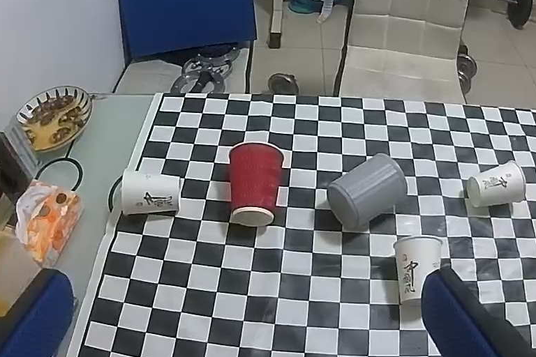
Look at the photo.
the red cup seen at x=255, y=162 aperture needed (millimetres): 76
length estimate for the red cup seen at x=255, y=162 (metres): 0.13
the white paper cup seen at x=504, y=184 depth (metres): 0.62
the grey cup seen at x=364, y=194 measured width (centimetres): 8
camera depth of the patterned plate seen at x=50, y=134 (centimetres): 81
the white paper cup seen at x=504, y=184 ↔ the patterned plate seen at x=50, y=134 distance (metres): 0.85
